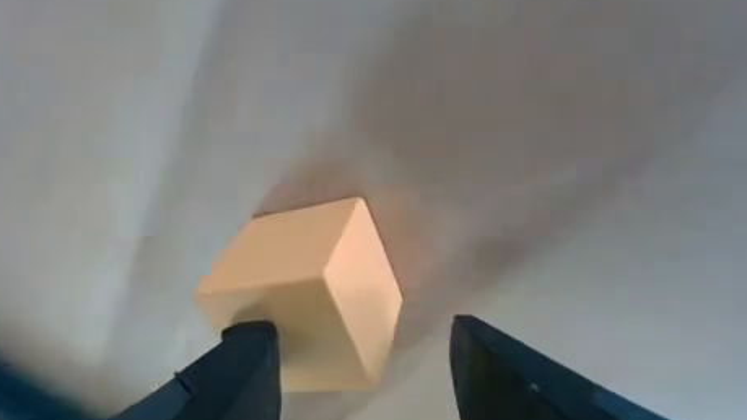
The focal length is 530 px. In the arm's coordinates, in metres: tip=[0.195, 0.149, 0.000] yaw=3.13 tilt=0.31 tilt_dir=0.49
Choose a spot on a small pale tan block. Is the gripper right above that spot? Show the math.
Small pale tan block: pixel (308, 288)
Spot straight below the gripper: (369, 340)
Offset right in the image ≈ -0.008 m
Offset up in the image ≈ 0.020 m
Image right, in the arm's axes = (cos(yaw), sin(yaw)) = (cos(3.13), sin(3.13)) = (-1.000, 0.012)
Image up, in the arm's axes = (-sin(yaw), cos(yaw)) = (-0.012, -1.000)
Move = offset right × image right + offset up × image up = -0.008 × (-1.000, 0.012) + 0.020 × (-0.012, -1.000) = (0.008, -0.020) m
New position = tip + move = (0.195, 0.149) + (0.008, -0.020) = (0.203, 0.129) m
Distance to move = √(0.008² + (-0.020)²) = 0.022 m
Lined up (within 0.02 m)? 0.022 ≥ 0.02, so no
